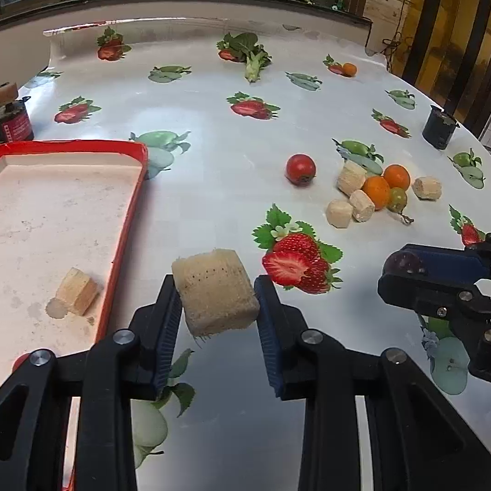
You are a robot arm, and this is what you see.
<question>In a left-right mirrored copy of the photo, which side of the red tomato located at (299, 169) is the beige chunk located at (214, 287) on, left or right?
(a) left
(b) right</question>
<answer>(b) right</answer>
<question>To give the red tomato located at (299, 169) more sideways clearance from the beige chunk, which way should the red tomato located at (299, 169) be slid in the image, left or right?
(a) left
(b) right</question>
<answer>(b) right</answer>
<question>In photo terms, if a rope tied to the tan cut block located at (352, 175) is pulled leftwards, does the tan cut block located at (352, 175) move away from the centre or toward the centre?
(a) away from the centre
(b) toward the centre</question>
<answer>(b) toward the centre</answer>
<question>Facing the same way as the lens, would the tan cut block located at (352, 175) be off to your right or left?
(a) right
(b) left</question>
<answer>(a) right</answer>
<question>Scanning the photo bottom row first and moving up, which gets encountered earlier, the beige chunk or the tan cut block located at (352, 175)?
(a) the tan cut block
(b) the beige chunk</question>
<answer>(b) the beige chunk</answer>
